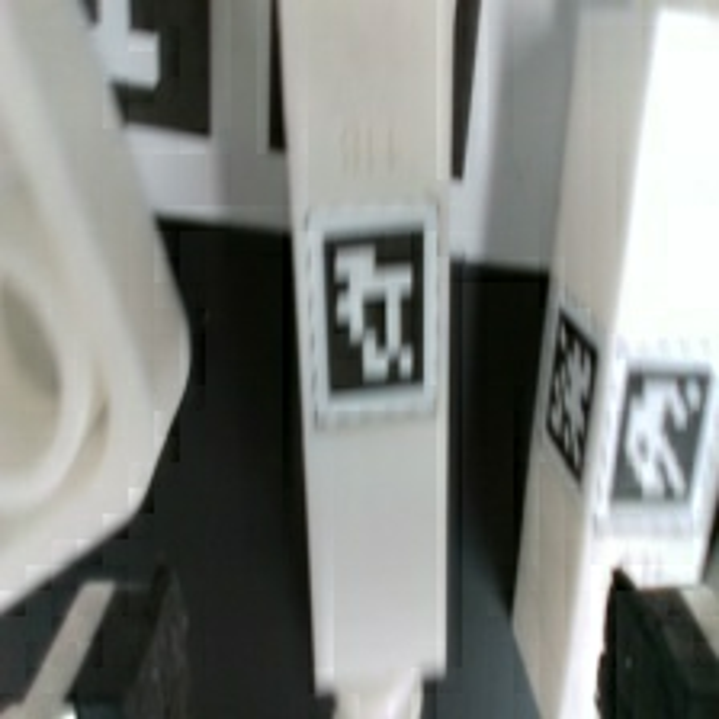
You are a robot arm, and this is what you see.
The depth of the spot at <646, 380> is 11 cm.
The estimated depth of the spot at <425, 486> from the camera is 11 cm.
The spot at <210, 563> has a depth from the camera of 14 cm.
The spot at <457, 354> lies at roughly 14 cm from the camera.
